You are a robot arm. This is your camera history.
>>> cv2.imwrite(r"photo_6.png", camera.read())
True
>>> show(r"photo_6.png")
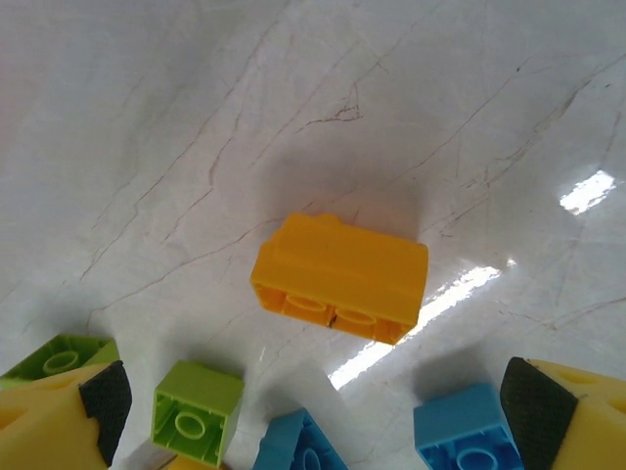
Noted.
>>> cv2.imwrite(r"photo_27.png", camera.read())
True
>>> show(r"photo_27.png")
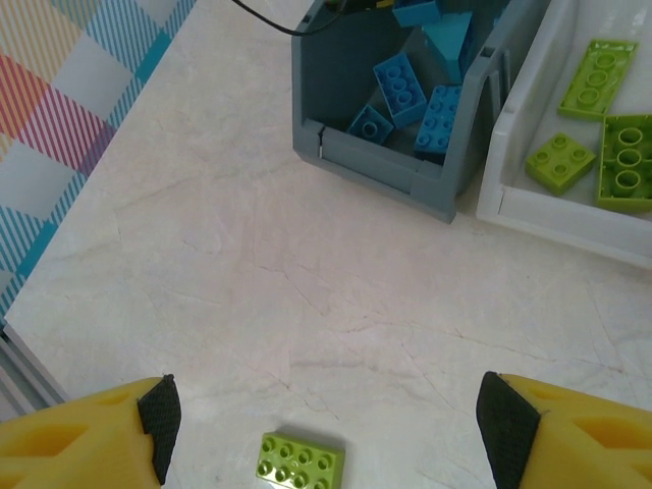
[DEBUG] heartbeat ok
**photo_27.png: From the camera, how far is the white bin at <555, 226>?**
about 0.257 meters

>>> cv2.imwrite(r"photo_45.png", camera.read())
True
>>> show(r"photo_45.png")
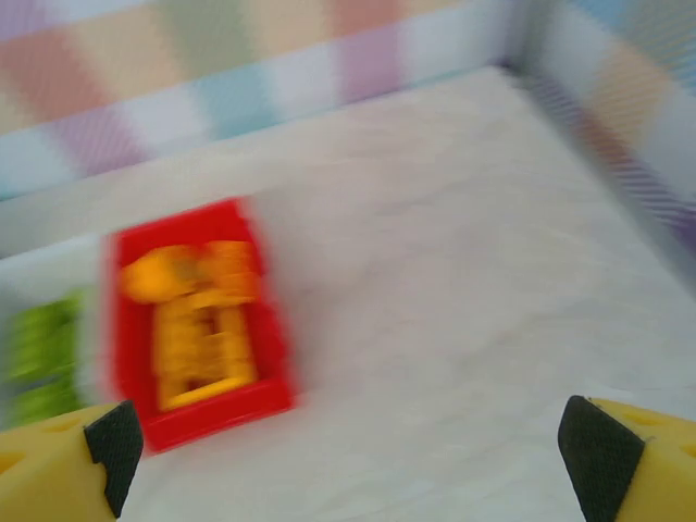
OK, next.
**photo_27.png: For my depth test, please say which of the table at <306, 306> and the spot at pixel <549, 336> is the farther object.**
the table at <306, 306>

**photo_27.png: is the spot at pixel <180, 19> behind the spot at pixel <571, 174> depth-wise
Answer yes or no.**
yes

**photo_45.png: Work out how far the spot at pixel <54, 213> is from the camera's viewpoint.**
about 0.506 meters

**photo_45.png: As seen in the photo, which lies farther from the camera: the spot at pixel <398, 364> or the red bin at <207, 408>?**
the spot at pixel <398, 364>

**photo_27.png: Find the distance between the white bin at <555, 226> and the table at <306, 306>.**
about 0.203 meters

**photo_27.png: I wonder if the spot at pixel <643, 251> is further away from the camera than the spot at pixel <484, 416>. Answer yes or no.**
yes

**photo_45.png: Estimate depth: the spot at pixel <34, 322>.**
about 0.380 meters

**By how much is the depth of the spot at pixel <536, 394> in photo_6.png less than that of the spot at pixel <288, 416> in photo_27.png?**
0.249 meters

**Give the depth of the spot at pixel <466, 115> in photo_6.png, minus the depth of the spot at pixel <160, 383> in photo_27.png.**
0.030 meters

